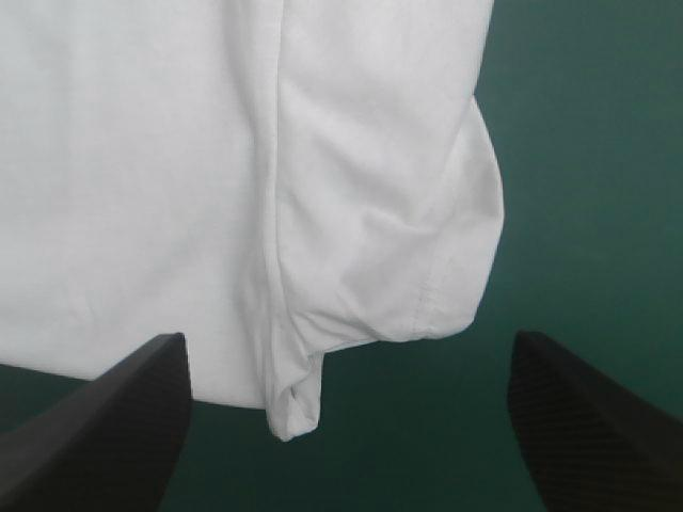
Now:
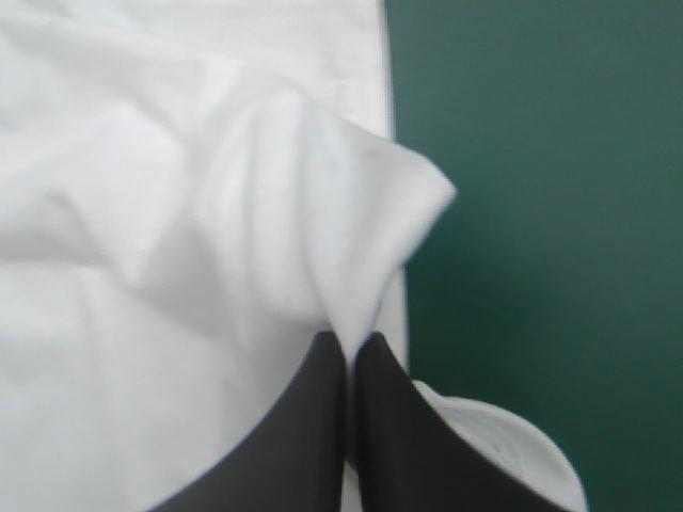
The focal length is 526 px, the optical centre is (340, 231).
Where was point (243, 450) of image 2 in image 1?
on the gripper
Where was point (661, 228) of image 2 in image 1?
[656, 53]
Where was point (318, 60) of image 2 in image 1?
out of view
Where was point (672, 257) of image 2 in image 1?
[655, 81]
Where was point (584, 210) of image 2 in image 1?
[604, 18]
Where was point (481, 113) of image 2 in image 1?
out of view
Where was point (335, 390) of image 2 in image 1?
on the gripper
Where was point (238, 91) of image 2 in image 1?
out of view
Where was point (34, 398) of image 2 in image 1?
[20, 50]
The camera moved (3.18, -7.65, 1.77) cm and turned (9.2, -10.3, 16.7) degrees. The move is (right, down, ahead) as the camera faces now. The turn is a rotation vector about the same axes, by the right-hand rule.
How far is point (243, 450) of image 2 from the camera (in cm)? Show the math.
Match in image 1: it moves with the camera, so can't triangulate
Estimated depth ~ 7.4 cm
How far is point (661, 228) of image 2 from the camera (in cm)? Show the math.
Match in image 1: (656, 53)
Lens distortion: small
With the camera's turn undone = (656, 53) rotated by (-9.2, 10.3, -16.7) degrees = (716, 25)
Shift in y = 25 - 228 = -203 px
Pixels from centre = 25 - 231 = -206 px
Depth = (focal length * move down - pixels from centre * move ahead) / shift = (526 * (-7.65) - (-206) * 1.77) / (-203) = (-4023.9 - (-364.62)) / (-203) = -3659.28 / (-203) = 18.0 cm
